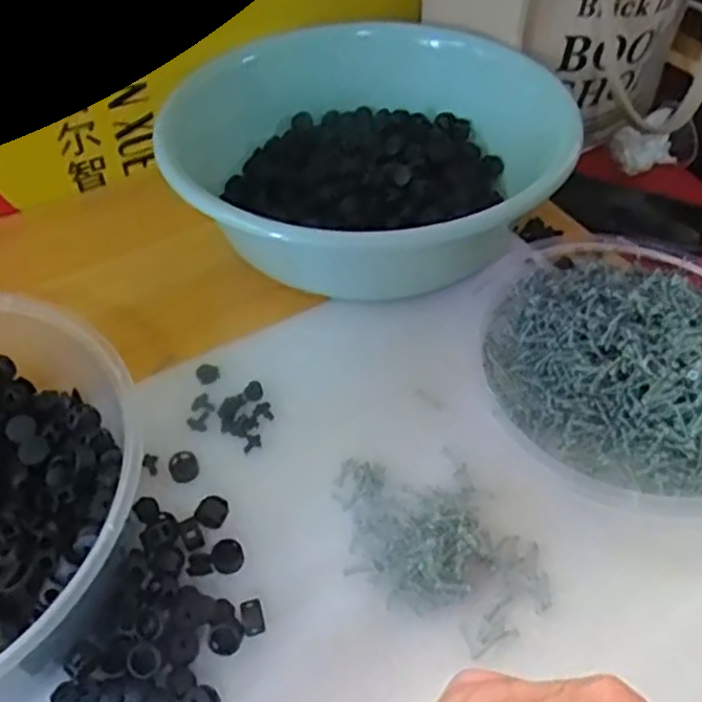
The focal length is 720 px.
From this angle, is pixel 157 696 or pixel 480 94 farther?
pixel 480 94

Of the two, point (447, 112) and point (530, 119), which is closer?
point (530, 119)

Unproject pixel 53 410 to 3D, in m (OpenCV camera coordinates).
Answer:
(-0.180, 0.036, 0.438)

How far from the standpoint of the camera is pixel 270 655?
381mm

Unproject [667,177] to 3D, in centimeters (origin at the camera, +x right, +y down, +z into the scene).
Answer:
(31.3, -17.1, 71.6)

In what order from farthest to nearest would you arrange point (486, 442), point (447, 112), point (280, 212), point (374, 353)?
1. point (447, 112)
2. point (280, 212)
3. point (374, 353)
4. point (486, 442)

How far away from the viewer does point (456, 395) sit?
1.602 ft

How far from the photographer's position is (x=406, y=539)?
0.419 meters

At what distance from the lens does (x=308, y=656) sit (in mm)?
382

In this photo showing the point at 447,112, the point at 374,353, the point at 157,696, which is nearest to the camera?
the point at 157,696

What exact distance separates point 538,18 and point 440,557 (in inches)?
18.26

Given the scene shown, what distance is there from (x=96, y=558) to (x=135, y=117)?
44.3 cm

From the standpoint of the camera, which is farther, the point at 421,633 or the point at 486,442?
the point at 486,442

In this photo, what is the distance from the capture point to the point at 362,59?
2.109 feet

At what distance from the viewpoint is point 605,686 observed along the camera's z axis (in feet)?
0.788

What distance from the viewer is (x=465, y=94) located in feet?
2.082

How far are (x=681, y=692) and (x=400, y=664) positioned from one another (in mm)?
148

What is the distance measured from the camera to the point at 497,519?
0.432 m

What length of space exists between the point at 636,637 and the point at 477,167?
15.16 inches

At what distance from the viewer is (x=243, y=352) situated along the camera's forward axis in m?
0.513

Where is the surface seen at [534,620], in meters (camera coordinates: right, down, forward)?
(0.100, 0.147, 0.396)

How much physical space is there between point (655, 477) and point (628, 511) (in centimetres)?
3.2

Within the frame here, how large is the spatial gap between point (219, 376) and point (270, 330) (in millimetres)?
53
